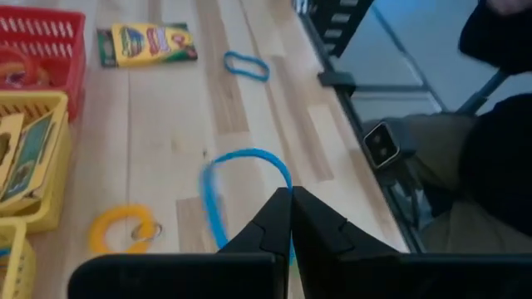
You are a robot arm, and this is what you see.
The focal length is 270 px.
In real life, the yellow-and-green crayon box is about 11.5 cm long.
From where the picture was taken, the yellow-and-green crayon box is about 34.6 cm away.
